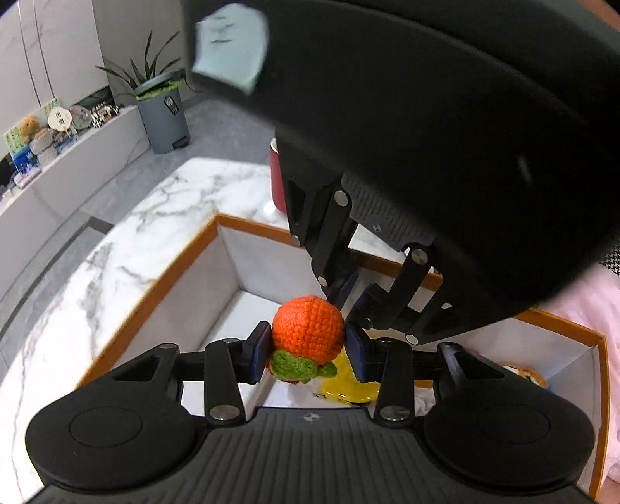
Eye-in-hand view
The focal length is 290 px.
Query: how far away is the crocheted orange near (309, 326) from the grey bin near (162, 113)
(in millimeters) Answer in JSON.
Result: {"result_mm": 1668}
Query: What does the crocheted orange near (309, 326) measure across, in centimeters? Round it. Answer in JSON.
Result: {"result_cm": 4}
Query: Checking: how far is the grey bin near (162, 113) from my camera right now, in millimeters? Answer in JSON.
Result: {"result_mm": 1312}
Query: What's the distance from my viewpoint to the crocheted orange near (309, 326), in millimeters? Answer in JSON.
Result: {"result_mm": 136}
